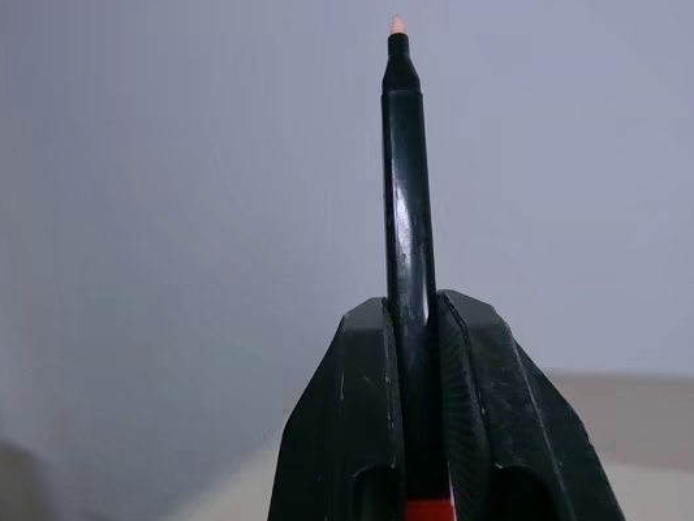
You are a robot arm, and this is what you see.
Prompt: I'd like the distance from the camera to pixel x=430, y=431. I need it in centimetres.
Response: ~8.2cm

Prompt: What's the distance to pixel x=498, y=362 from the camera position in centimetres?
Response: ~6.9cm

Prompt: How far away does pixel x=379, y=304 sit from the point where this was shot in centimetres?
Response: ~9.1cm

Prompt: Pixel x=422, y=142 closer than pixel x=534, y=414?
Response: Nope

